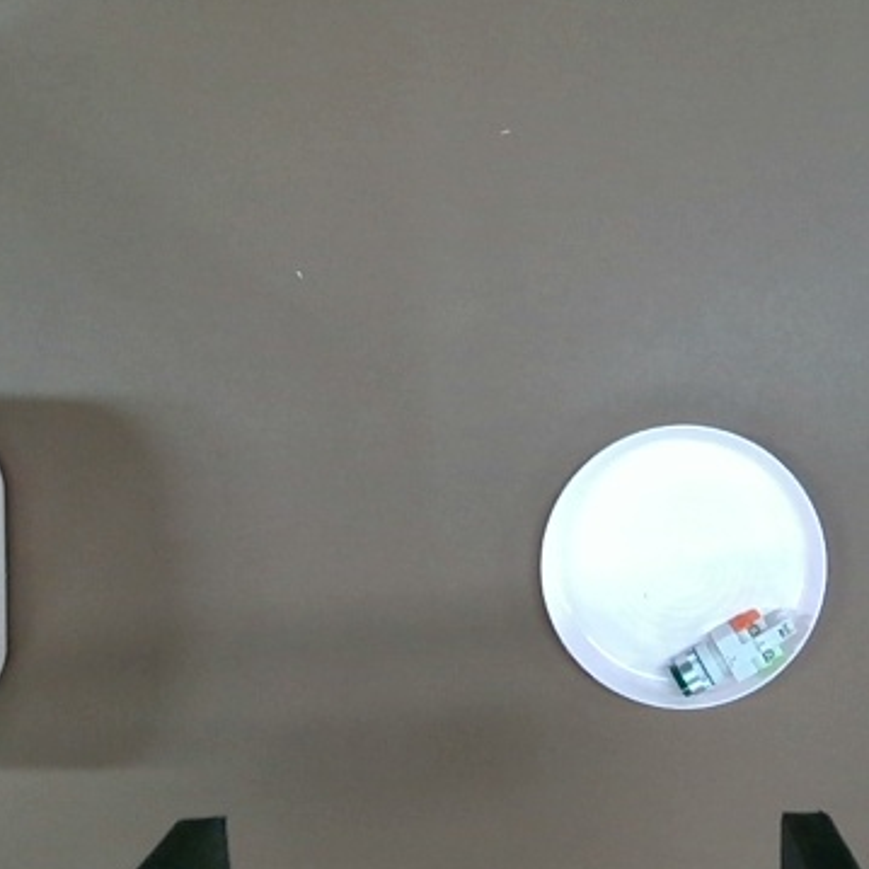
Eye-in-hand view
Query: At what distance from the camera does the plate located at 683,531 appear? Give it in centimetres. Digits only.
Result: 61.9
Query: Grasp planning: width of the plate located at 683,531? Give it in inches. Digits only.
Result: 7.2
